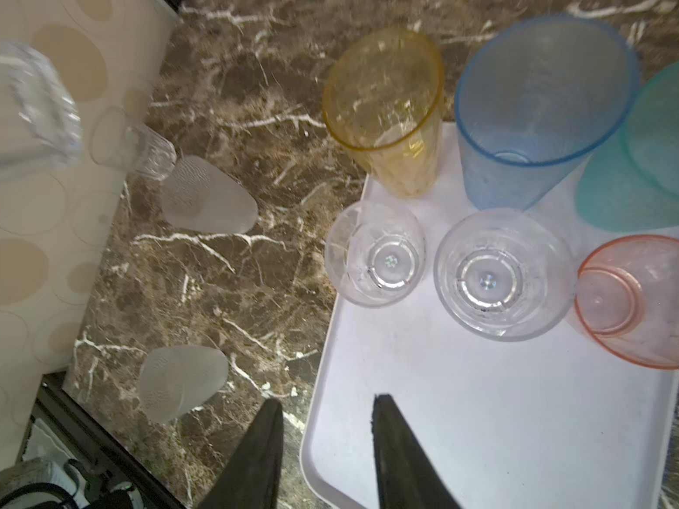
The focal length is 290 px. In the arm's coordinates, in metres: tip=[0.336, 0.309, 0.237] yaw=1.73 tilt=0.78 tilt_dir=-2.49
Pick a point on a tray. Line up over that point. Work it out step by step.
Tray: at (539, 420)
Where the gripper would land: (419, 343)
Gap right in the picture ≈ 0.092 m
Gap up in the picture ≈ -0.055 m
Picture right, in the arm's axes = (cos(yaw), sin(yaw)) = (cos(1.73), sin(1.73)) = (-0.159, 0.987)
Picture up, in the arm's axes = (-sin(yaw), cos(yaw)) = (-0.987, -0.159)
Move = gap right * picture right + gap up * picture up = 0.092 * (-0.159, 0.987) + (-0.055) * (-0.987, -0.159) = (0.040, 0.100) m
New position = tip + move = (0.336, 0.309) + (0.040, 0.100) = (0.376, 0.409) m
Length of the move = sqrt(0.040^2 + 0.100^2) = 0.108 m
Lined up before the move (within 0.02 m)? 0.108 >= 0.02, so no
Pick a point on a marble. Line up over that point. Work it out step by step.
Marble: at (237, 293)
Where the gripper would land: (419, 343)
Gap right in the picture ≈ -0.235 m
Gap up in the picture ≈ 0.052 m
Picture right, in the arm's axes = (cos(yaw), sin(yaw)) = (cos(1.73), sin(1.73)) = (-0.159, 0.987)
Picture up, in the arm's axes = (-sin(yaw), cos(yaw)) = (-0.987, -0.159)
Move = gap right * picture right + gap up * picture up = -0.235 * (-0.159, 0.987) + 0.052 * (-0.987, -0.159) = (-0.014, -0.240) m
New position = tip + move = (0.336, 0.309) + (-0.014, -0.240) = (0.322, 0.069) m
Length of the move = sqrt((-0.014)^2 + (-0.240)^2) = 0.240 m
Lined up before the move (within 0.02 m)? 0.240 >= 0.02, so no
